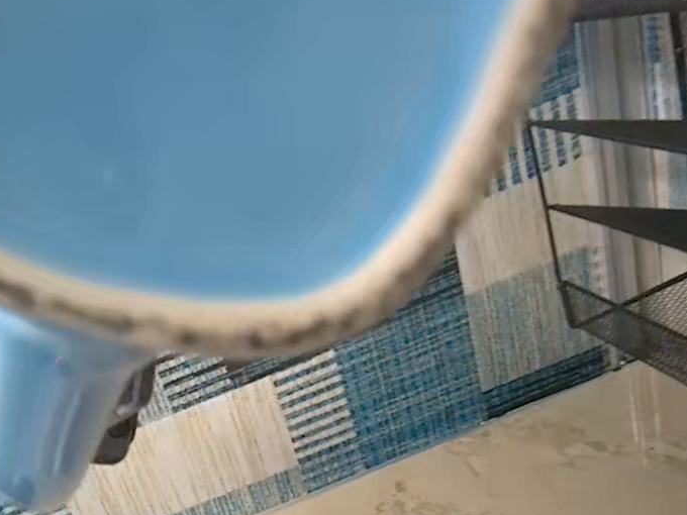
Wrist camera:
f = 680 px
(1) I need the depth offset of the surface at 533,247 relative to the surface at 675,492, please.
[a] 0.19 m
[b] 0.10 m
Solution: [a]
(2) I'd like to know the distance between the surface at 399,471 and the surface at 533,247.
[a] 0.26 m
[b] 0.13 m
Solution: [a]
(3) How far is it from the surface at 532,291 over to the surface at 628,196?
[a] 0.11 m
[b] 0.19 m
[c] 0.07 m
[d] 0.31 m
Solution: [a]
